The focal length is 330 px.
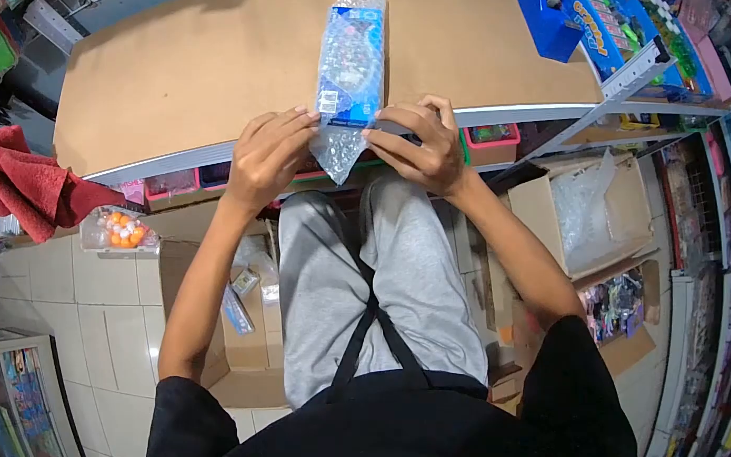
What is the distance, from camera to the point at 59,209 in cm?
30.6

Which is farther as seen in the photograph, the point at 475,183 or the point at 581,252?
the point at 581,252

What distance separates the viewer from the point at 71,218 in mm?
320

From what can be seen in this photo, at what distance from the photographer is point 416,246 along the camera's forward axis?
530mm

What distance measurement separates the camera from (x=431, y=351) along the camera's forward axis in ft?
1.591

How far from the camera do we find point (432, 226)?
546mm

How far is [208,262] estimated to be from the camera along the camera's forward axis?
0.352 m

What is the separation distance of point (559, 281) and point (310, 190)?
1.619 feet

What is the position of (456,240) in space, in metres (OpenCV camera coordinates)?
(0.317, 0.043, 1.097)

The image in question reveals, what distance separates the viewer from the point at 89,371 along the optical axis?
923 mm

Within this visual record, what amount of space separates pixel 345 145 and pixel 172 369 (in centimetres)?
33.1

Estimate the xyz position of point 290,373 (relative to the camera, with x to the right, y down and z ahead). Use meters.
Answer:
(-0.113, 0.238, 0.482)

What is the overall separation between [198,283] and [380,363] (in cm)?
30.0

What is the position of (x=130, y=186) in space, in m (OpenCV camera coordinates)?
(-0.807, -0.134, 0.902)

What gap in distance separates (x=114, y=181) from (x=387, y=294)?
0.471m

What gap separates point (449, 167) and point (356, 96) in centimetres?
12.8

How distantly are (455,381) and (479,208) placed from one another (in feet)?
0.881

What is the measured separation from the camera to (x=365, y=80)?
13.36 inches

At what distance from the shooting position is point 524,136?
0.661m
